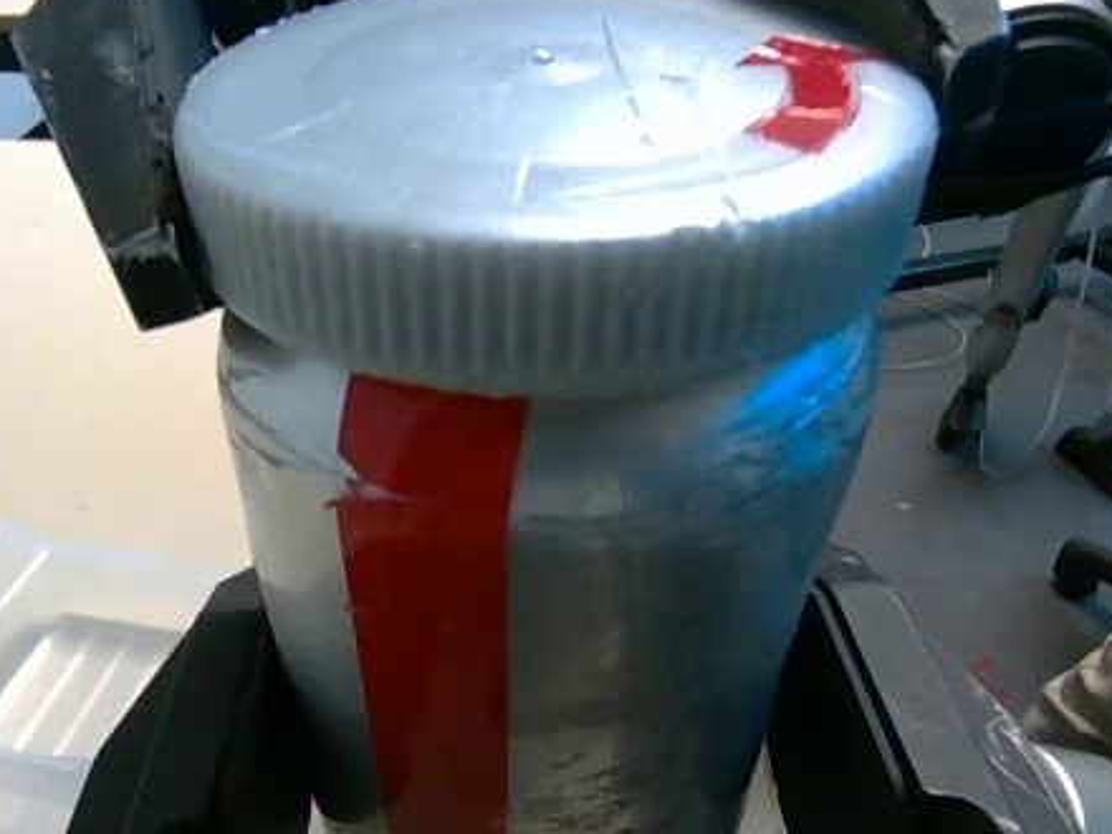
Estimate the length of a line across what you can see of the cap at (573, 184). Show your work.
True size ≈ 5.2 cm
Edge pixels: (185, 184), (921, 184)
Size in pixels = 921 − 185 = 736 px
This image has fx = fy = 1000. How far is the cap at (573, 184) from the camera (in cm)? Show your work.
Depth = focal length × true size / size in pixels = 1000 × 5.2 / 736 = 7.1 cm
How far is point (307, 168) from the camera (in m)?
0.07
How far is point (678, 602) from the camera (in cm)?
7.8
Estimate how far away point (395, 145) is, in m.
0.07
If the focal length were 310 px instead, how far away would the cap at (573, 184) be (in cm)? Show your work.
Depth = focal length × true size / size in pixels = 310 × 5.2 / 736 = 2.2 cm
